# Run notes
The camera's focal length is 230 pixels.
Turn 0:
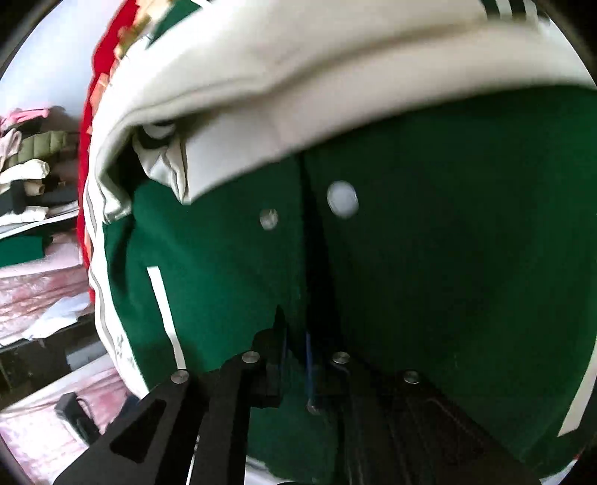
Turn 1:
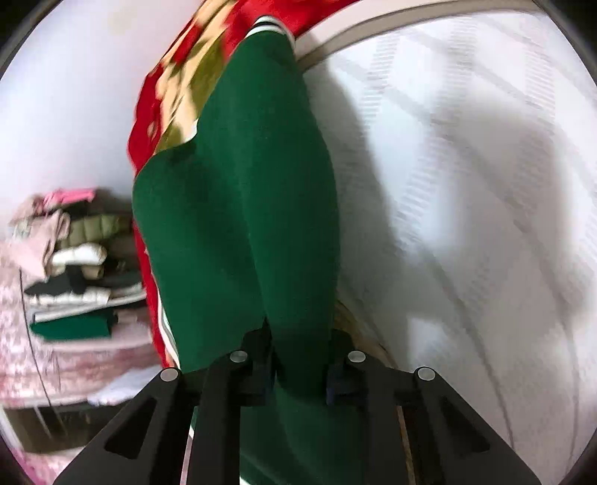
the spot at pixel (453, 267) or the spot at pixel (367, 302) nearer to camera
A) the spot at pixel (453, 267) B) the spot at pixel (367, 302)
A

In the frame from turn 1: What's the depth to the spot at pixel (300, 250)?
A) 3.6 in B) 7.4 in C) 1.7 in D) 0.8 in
A

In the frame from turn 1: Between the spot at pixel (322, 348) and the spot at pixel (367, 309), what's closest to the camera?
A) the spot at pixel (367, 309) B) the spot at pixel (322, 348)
B

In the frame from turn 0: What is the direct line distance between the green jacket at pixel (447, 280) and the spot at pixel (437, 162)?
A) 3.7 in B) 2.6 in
B

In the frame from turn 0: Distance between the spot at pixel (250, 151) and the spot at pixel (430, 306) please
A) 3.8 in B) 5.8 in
B

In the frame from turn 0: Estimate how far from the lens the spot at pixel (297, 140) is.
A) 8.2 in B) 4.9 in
B

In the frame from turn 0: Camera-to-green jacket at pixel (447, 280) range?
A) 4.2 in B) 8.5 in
A

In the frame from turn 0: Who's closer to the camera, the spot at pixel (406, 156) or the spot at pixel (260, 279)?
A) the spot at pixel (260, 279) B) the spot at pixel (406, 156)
B

